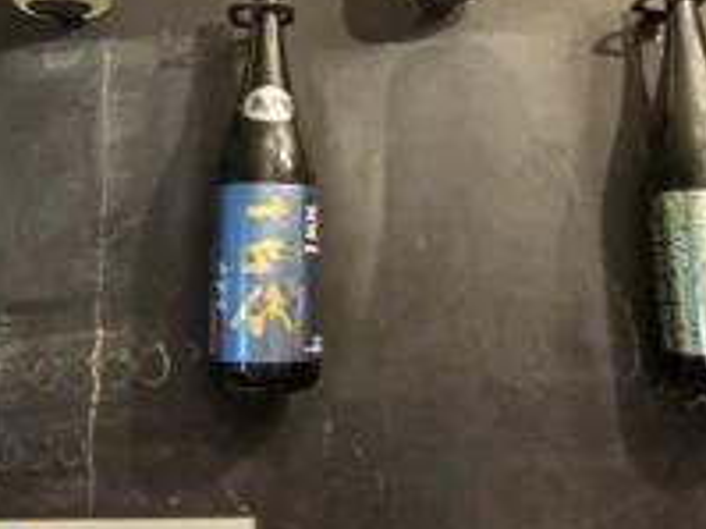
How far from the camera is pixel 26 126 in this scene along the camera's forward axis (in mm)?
936

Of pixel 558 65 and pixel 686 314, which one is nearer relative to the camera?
pixel 686 314

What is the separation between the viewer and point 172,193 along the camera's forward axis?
3.03 ft

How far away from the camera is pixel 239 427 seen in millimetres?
862

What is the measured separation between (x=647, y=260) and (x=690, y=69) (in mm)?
230

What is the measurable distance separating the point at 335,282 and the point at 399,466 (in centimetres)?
22

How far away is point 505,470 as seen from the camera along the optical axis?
0.86 m

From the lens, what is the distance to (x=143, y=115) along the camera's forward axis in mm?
940

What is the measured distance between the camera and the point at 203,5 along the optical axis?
97 centimetres

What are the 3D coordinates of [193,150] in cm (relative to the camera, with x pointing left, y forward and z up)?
(20, 93, 14)

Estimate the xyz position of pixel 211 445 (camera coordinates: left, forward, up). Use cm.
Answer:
(16, 86, -20)

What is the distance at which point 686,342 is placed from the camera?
2.61ft

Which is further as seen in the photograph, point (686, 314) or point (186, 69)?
point (186, 69)

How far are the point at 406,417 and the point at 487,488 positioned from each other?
0.37ft

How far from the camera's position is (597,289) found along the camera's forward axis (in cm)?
90

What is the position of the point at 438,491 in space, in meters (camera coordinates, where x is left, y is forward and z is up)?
(-0.09, 0.85, -0.24)

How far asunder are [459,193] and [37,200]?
51 centimetres

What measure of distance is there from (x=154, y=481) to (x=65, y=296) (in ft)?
0.78

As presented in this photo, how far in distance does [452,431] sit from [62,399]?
44cm

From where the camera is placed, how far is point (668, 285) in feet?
2.69
